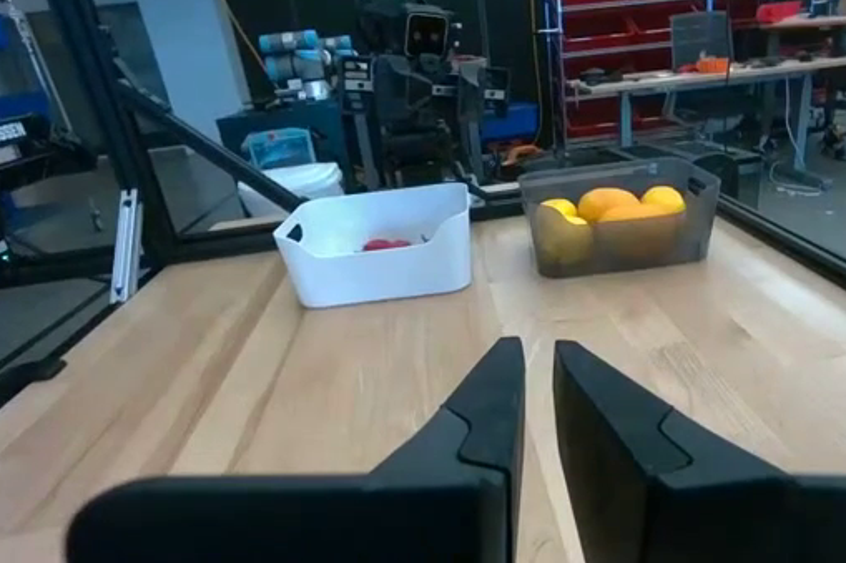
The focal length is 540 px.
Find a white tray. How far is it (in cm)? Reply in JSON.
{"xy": [341, 276], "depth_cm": 53.2}
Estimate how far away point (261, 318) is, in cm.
54.1
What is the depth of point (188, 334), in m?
0.528
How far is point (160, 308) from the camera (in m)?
0.595
